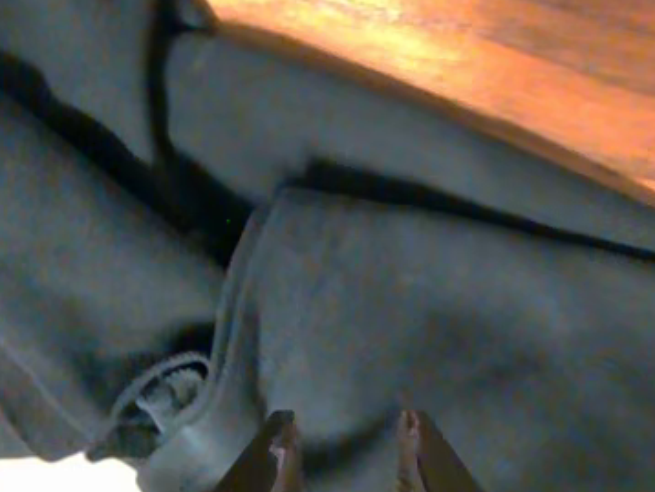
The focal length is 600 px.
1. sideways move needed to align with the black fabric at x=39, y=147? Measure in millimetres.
Looks like 87 mm to the left.
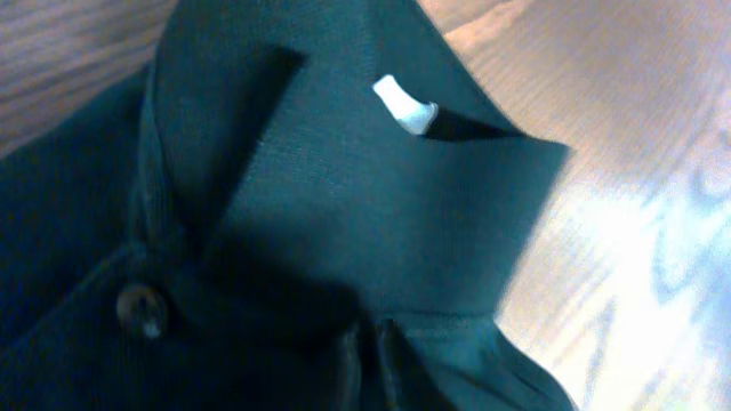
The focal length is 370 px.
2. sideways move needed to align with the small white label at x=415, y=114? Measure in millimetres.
Looks like 25 mm to the right.
